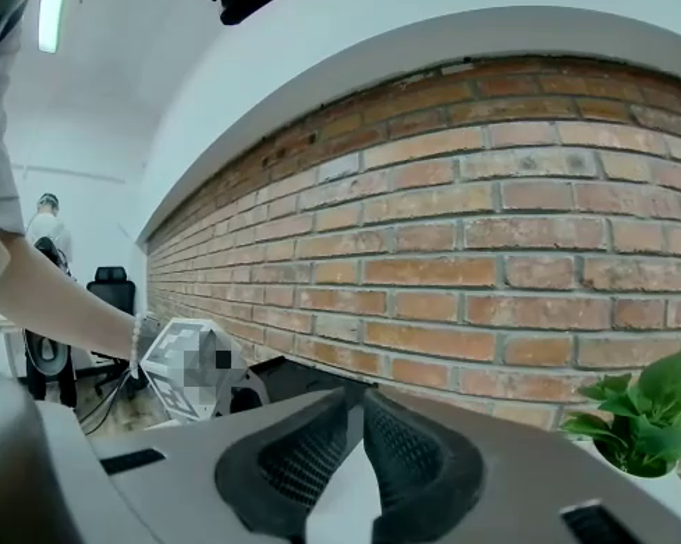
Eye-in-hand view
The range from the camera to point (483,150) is 29 centimetres.
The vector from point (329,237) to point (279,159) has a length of 33 centimetres.
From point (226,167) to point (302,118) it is 44 centimetres.
